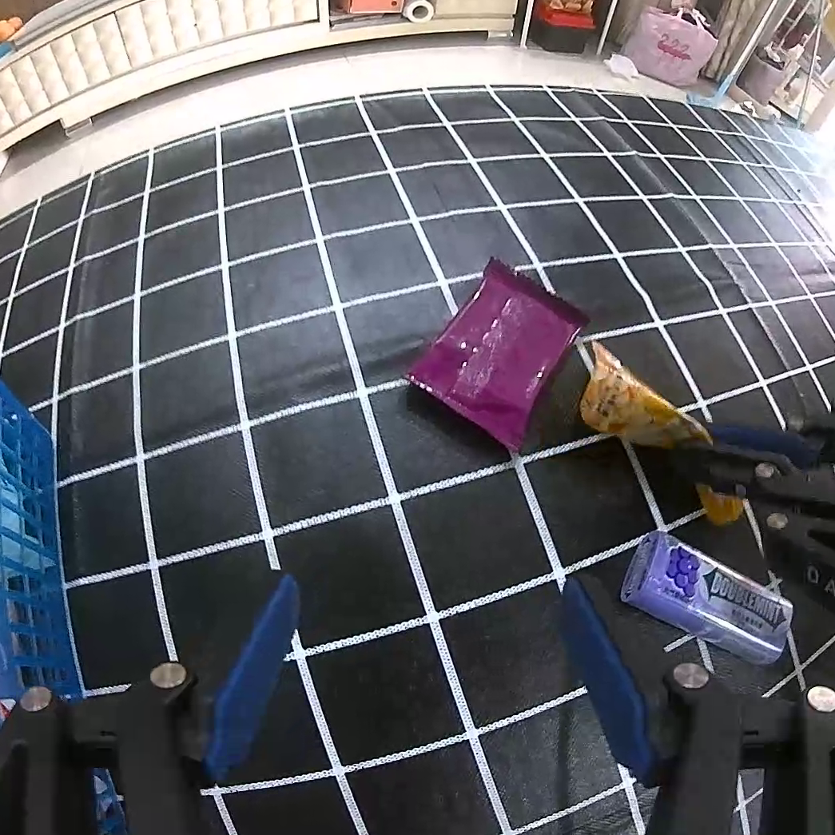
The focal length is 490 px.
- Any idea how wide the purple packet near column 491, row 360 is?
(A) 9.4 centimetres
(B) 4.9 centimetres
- (B)
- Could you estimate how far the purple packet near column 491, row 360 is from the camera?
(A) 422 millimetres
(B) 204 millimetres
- (B)
